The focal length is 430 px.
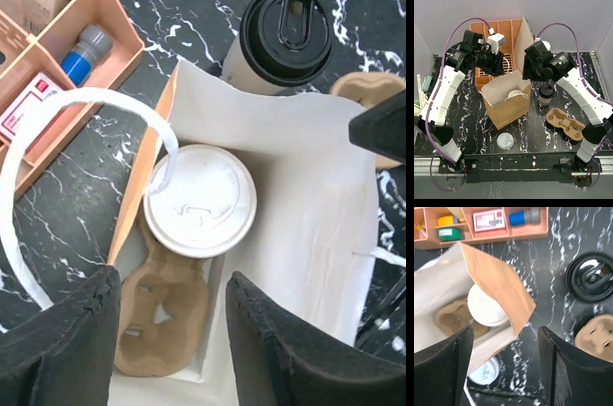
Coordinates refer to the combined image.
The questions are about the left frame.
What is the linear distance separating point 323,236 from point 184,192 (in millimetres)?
118

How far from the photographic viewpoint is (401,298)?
539 mm

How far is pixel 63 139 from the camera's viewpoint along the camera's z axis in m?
0.42

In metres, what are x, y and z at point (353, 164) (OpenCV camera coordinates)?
(0.084, -0.022, 0.247)

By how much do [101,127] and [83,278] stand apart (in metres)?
0.16

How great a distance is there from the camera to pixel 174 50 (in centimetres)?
48.3

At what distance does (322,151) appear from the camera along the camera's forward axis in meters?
0.28

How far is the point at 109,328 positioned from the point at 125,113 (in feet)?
1.23

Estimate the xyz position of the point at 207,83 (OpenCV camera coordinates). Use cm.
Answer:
(0.2, -6.2, 22.8)

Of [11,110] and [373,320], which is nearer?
[11,110]

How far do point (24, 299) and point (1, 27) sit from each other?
0.26 meters

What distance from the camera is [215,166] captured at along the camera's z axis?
1.128 feet

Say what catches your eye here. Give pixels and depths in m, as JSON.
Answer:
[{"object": "brown pulp carrier", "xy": [162, 317], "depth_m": 0.428}, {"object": "white-lidded cup", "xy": [200, 200], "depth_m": 0.340}]

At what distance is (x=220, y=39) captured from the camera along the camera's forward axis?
497 millimetres

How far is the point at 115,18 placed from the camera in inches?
16.58

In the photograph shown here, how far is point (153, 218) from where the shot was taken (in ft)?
1.09

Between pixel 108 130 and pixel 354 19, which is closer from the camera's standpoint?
pixel 108 130
